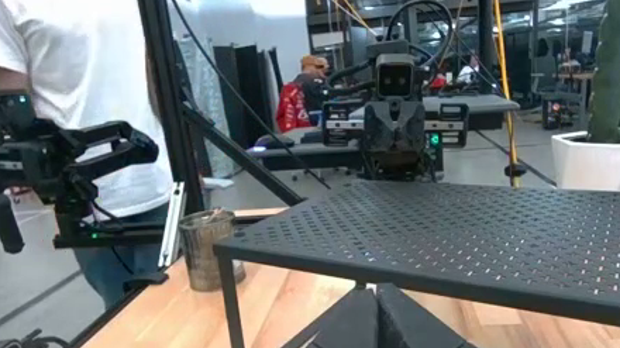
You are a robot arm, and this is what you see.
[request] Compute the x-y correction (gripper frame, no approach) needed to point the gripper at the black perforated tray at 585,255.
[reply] 5.5 in right, then 2.2 in down
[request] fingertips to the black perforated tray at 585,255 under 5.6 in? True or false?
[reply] false
